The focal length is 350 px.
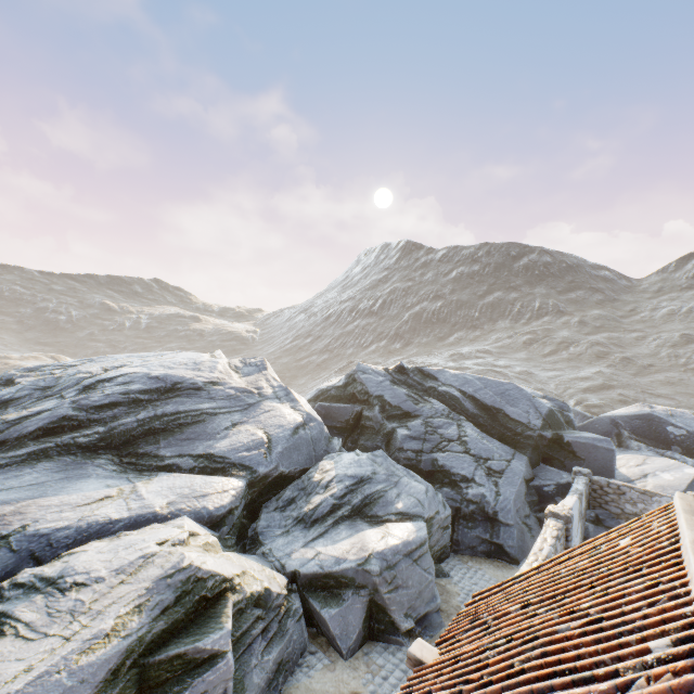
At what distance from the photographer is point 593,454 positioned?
1762 cm

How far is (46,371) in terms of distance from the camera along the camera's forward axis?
18766 millimetres

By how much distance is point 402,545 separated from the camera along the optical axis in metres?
10.5

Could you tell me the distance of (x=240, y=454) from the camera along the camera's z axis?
43.0 feet

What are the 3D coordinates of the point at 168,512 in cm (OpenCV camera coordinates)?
(-500, 464, 973)

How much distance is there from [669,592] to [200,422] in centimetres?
1496

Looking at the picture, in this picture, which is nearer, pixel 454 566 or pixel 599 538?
pixel 599 538

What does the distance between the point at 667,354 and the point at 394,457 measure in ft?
196

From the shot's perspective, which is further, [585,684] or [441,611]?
[441,611]

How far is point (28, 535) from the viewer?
8.61 meters

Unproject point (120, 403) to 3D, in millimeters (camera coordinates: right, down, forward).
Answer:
(-9488, 2389, 14562)

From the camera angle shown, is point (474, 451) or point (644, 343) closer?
point (474, 451)

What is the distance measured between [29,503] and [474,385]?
66.7 ft

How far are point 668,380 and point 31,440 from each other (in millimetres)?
64083

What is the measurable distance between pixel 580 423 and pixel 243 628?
24.6 meters

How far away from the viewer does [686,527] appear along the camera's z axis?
419cm

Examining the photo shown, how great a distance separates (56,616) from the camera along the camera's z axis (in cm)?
611

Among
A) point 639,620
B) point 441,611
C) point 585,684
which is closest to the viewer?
point 585,684

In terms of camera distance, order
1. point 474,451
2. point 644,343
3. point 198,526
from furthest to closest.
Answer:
point 644,343, point 474,451, point 198,526

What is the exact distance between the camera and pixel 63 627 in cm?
584

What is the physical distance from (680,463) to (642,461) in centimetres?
151

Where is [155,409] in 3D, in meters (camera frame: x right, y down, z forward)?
(-8.13, 2.65, 14.74)

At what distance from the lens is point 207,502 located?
1040 centimetres
